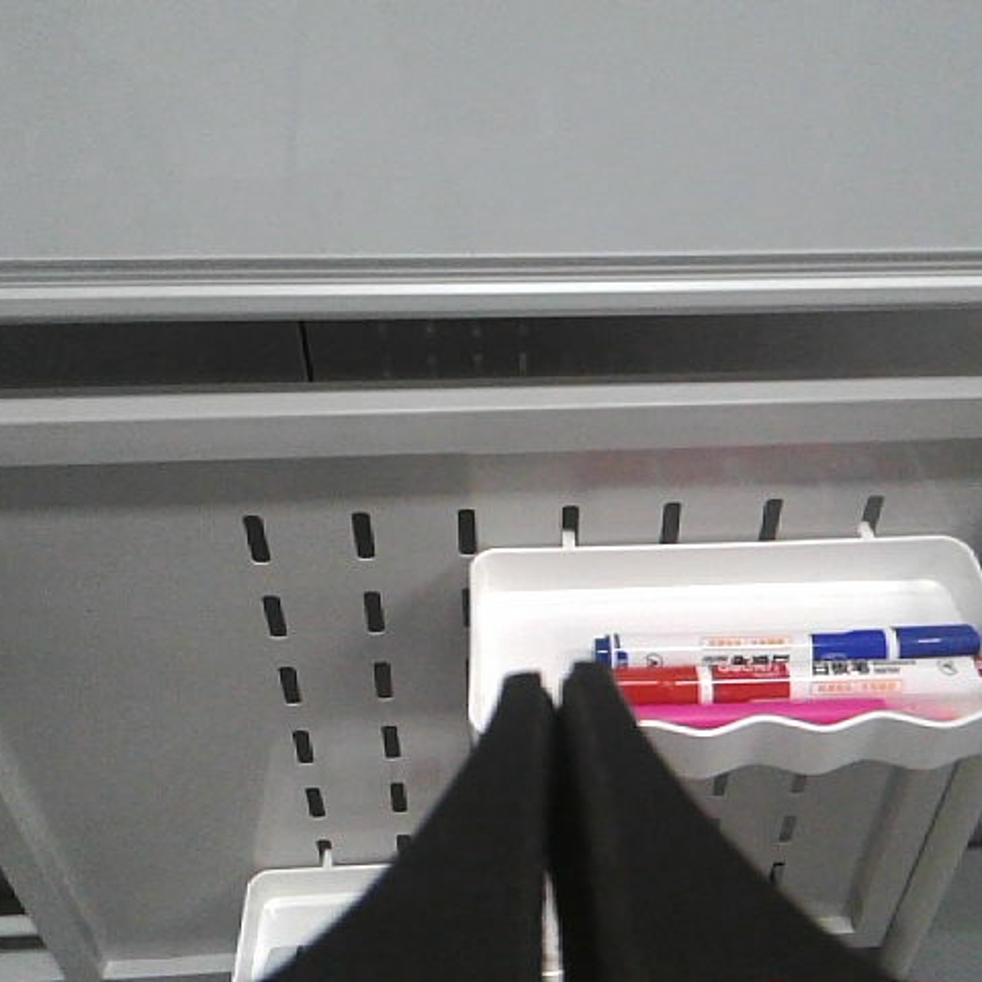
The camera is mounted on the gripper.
Compute the distance along the gripper's forward axis from the finger tips to the white tray near column 518, row 594. Measure in meters. Round it.
=> 0.25
How far should you strafe to line up with the blue marker near column 782, row 647, in meters? Round it. Count right as positive.
=> 0.08
can u tell if the white tray near column 518, row 594 is left or right of gripper
=> left
How far forward until the jaws are level with the blue marker near column 782, row 647, in meters? Round it.
=> 0.22
